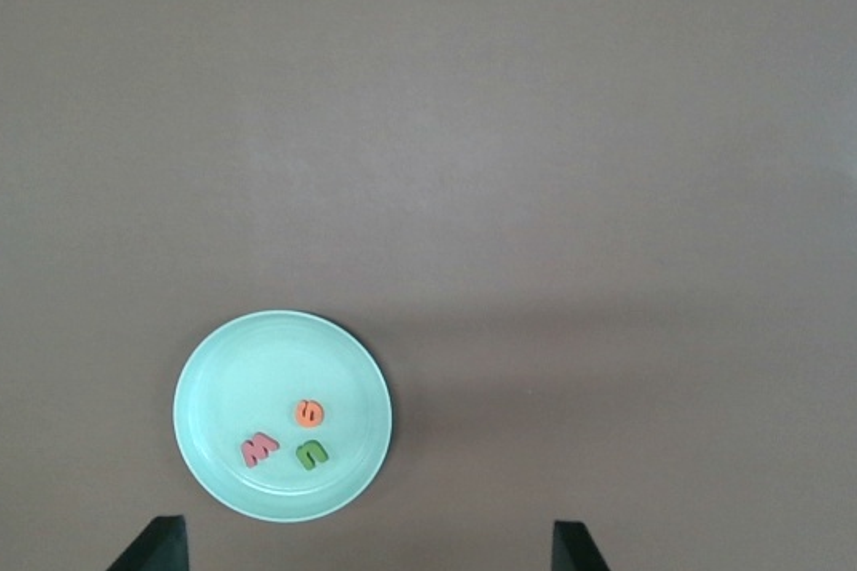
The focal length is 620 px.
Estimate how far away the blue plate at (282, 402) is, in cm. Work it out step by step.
Real size: about 19.8 cm
Edges: (175, 415), (390, 415)
Size in the image = 390 - 175 = 215 px
Depth = focal length * real size / size in the image = 620 * 19.8 / 215 = 57.1 cm
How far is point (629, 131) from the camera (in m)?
0.549
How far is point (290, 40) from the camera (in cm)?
54.4
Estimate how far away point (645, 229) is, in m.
0.559
